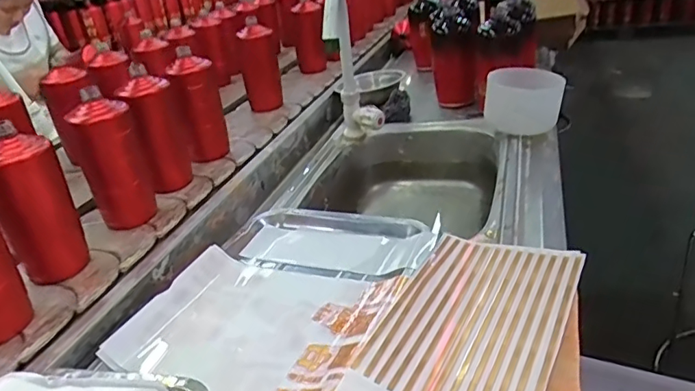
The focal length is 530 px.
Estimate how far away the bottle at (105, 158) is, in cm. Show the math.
Edges: (86, 86), (136, 227)
True size ~ 21.7 cm
Apparent size = sqrt((136 - 86)**2 + (227 - 86)**2) = 150 px
Depth = focal length * true size / apparent size = 530 * 21.7 / 150 = 76.7 cm
